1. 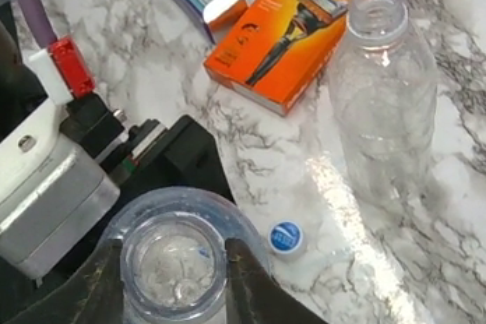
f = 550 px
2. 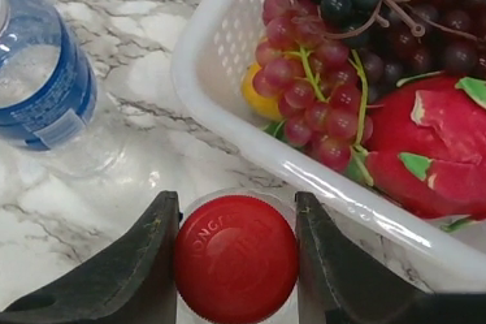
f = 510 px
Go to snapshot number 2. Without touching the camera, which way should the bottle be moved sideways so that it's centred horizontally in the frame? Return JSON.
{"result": "right"}
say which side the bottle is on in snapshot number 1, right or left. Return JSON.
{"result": "right"}
